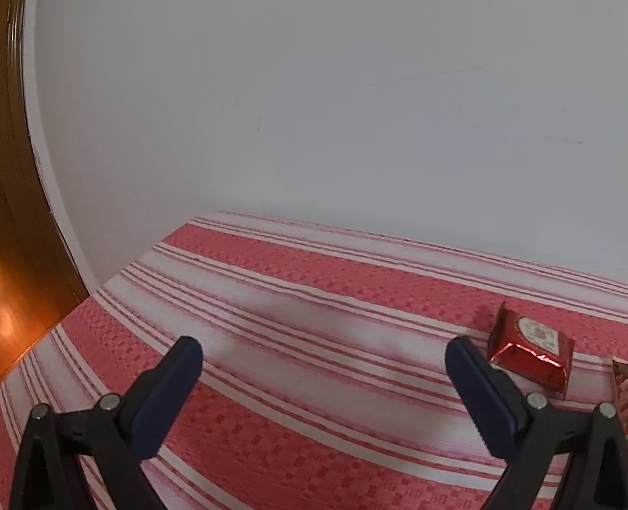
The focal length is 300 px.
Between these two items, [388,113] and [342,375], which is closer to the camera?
[342,375]

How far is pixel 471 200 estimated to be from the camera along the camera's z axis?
0.923 feet

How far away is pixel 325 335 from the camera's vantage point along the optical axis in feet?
0.695

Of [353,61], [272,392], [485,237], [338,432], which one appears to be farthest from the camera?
[485,237]

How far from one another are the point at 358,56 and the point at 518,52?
16.4 cm

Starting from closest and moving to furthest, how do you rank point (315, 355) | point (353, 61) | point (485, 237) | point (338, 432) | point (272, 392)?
point (338, 432) → point (272, 392) → point (315, 355) → point (353, 61) → point (485, 237)

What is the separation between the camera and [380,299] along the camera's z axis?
23.9 cm

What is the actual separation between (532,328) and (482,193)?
0.540ft

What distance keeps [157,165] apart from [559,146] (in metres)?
0.596

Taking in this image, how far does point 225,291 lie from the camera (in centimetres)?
26.4

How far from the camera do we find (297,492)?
0.116 meters

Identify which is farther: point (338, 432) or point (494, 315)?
point (494, 315)

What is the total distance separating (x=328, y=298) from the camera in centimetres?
24.5

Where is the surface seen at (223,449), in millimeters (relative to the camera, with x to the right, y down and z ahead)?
(-54, 112, 138)

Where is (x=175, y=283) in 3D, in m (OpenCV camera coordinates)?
(-0.143, 0.029, 0.279)

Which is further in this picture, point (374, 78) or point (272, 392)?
point (374, 78)

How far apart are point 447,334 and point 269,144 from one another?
29.9cm

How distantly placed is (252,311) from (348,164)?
0.196 meters

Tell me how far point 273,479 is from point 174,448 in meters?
0.064

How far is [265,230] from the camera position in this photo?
35.9cm

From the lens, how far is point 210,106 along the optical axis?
14.19 inches

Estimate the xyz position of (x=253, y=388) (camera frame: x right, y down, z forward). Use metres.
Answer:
(-0.040, 0.086, 0.176)

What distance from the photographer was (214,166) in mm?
415
